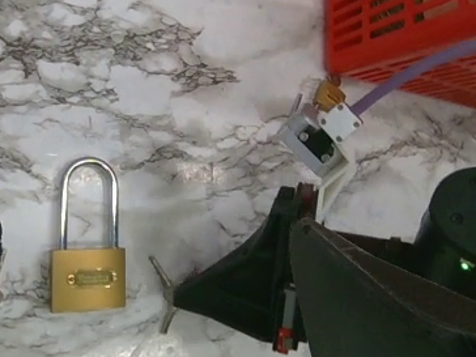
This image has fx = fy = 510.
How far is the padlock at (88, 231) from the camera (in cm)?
38.3
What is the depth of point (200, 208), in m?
0.44
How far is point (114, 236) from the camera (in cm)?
40.1
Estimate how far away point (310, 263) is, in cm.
12.8
